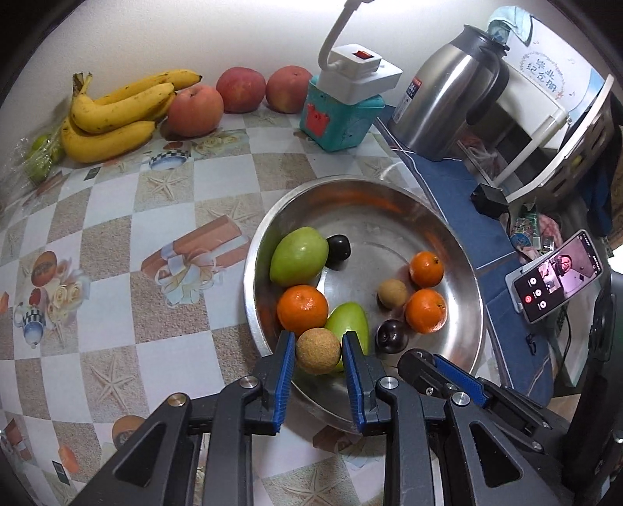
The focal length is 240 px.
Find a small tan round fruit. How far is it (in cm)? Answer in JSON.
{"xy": [319, 350], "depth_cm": 11.8}
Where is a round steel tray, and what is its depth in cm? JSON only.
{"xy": [386, 224], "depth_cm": 24.9}
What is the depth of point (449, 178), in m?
0.351
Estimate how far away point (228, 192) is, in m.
0.215
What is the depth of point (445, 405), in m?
0.066
